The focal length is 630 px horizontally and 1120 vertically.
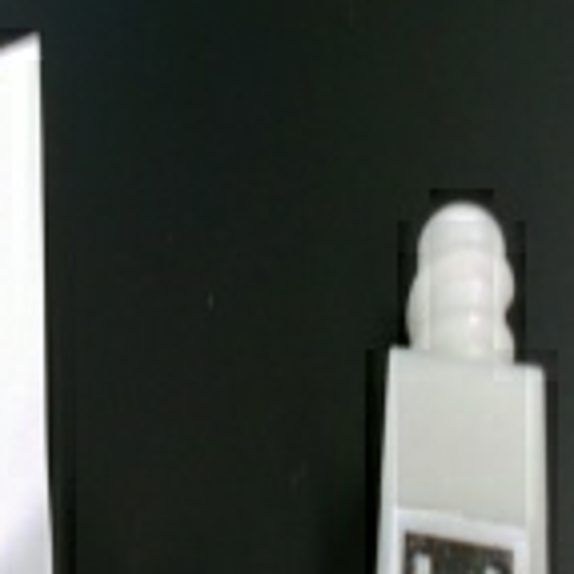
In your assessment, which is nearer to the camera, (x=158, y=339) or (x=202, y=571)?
(x=202, y=571)

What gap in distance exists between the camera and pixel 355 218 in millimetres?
176

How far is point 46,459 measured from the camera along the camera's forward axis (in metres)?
0.163

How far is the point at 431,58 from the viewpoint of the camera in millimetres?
191

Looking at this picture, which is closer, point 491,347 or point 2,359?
point 491,347

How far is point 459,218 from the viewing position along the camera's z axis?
0.141 meters

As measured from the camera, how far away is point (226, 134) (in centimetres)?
19.2

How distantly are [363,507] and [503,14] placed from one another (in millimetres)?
102

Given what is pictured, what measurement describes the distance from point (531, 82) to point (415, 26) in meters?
0.036

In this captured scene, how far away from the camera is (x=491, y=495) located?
11.2 centimetres

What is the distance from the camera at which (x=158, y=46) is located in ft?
0.680

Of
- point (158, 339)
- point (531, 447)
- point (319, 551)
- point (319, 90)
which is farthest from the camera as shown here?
point (319, 90)

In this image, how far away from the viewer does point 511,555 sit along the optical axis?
0.352ft

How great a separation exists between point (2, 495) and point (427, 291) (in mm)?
107

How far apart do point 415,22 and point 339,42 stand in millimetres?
24

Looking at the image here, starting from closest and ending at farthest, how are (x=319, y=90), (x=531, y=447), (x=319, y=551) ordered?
(x=531, y=447)
(x=319, y=551)
(x=319, y=90)

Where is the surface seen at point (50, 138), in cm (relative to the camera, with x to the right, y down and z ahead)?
(-7.1, -2.5, 20.0)

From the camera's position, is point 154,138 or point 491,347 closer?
point 491,347

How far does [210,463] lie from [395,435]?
0.056 metres

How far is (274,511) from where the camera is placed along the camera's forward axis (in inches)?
5.91

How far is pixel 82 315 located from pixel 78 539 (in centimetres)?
3.7

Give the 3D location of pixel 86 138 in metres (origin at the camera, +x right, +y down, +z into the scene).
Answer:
(-0.060, -0.025, 0.198)

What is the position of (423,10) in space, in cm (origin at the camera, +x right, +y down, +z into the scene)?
(4.3, -4.9, 19.8)
